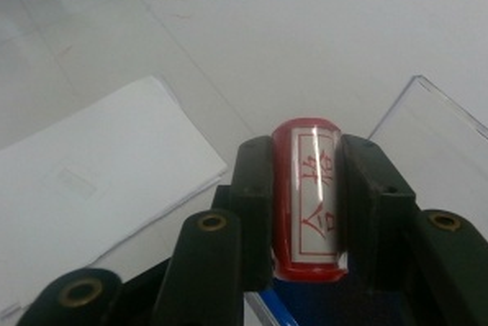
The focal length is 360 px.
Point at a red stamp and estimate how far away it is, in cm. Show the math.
Location: (307, 199)
Edges: (308, 118), (310, 280)
Size in the image = sqrt((310 - 308)^2 + (280 - 118)^2) = 162 px
Actual size ≈ 4.4 cm
Depth = focal length * actual size / size in the image = 360 * 4.4 / 162 = 9.8 cm
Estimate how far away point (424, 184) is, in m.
0.245
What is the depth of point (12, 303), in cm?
19.7
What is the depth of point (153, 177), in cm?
23.8
